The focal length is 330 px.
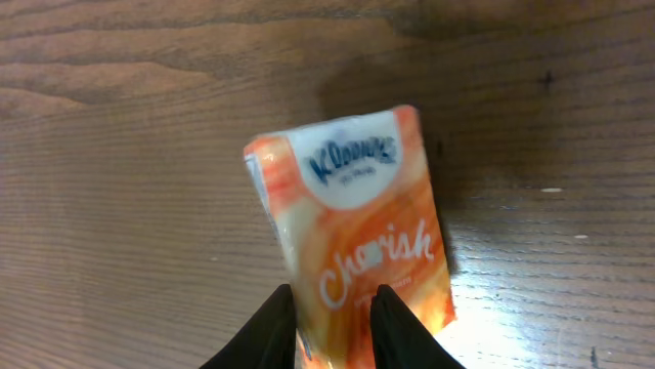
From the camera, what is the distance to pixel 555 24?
100 millimetres

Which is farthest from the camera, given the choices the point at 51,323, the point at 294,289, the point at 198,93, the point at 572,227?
the point at 51,323

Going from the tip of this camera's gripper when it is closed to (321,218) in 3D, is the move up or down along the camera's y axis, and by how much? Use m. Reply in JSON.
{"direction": "up", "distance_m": 0.025}

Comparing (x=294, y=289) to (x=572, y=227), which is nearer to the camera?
(x=294, y=289)

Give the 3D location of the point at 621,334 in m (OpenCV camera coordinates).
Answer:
(0.096, 0.049, 0.108)

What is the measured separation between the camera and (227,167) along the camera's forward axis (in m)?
0.151

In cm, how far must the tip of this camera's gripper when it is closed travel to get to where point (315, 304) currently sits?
0.9

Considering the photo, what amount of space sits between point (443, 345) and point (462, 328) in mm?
11

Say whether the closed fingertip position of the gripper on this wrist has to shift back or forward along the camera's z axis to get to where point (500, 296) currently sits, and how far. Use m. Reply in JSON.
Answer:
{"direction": "forward", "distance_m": 0.024}

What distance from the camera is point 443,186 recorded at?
12.0 centimetres

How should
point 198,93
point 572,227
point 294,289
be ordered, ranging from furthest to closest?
point 198,93 > point 572,227 > point 294,289

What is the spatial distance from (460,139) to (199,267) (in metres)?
0.136

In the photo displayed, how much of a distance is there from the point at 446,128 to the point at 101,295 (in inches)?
8.48

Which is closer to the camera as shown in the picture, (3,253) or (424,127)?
(424,127)

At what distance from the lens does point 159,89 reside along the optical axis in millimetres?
157

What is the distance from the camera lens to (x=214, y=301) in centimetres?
16.8

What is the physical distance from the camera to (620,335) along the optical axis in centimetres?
10.8

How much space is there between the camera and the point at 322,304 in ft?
0.287

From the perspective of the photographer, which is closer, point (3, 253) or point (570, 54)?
point (570, 54)

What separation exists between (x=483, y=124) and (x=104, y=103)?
179 mm

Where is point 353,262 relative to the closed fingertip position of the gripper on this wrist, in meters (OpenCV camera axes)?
(0.007, -0.012, -0.003)

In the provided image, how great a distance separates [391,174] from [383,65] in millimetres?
46

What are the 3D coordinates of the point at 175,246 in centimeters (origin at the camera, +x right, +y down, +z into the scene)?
(-8.0, 3.2, 17.1)

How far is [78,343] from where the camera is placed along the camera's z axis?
0.216 metres

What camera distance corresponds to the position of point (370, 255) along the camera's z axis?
3.76 inches

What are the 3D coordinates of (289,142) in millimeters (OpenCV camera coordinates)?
(-10, -11, 85)
